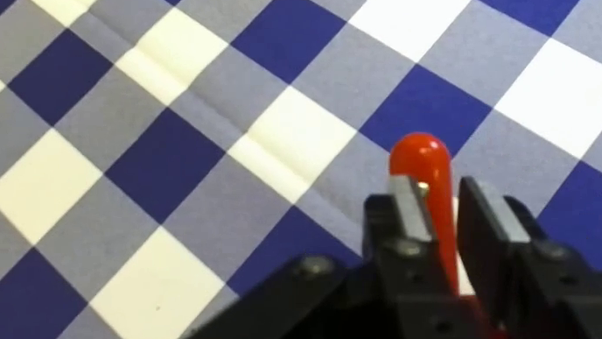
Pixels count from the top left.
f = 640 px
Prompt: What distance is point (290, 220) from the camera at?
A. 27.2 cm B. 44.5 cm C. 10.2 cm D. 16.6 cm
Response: A

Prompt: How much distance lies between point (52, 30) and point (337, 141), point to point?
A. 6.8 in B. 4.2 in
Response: A

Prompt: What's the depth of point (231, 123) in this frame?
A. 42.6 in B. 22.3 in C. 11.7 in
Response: C

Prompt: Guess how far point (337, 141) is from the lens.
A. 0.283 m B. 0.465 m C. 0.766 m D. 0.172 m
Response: A

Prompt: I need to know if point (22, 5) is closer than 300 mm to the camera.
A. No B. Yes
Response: A

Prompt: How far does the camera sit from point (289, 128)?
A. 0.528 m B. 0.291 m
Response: B

